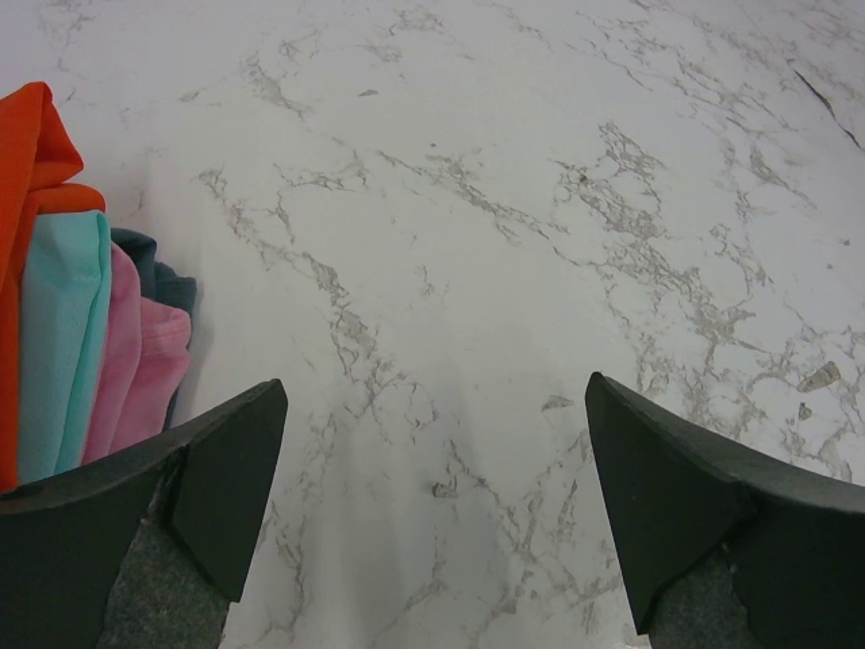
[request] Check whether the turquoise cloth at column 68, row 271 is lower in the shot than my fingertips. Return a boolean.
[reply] false
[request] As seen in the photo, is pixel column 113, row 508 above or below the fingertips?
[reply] below
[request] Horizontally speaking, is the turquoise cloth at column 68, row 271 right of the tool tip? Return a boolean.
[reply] false
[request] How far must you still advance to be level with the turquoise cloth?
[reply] 4.2 centimeters
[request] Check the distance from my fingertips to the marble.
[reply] 16.0 centimeters
